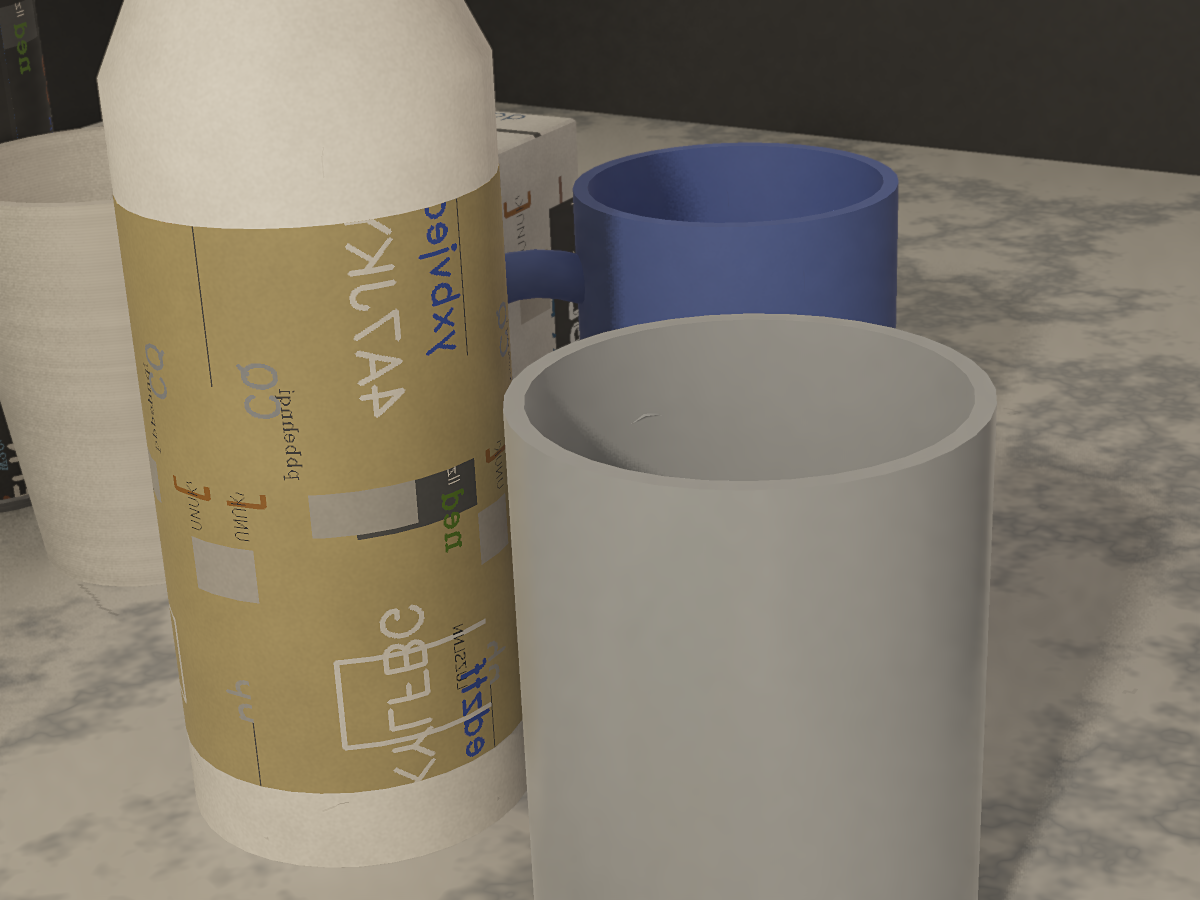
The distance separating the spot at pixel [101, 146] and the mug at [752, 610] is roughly 27.0 cm.
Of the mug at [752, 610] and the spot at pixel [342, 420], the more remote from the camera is the spot at pixel [342, 420].
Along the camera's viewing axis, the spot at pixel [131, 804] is 36.6 cm out.
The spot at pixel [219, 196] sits 30.0 cm from the camera.
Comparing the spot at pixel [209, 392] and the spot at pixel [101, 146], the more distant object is the spot at pixel [101, 146].
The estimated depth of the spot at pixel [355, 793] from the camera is 33.9 cm.
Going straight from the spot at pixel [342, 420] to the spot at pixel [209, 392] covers 2.2 cm.
